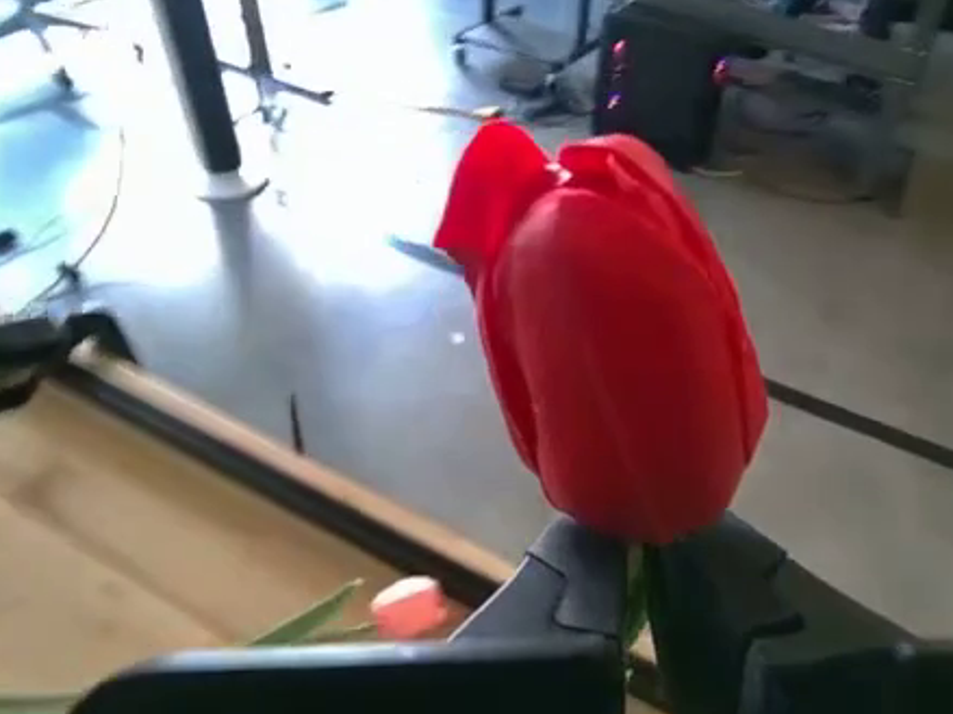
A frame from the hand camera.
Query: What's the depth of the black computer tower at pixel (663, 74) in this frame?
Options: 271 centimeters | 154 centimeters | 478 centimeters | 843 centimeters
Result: 271 centimeters
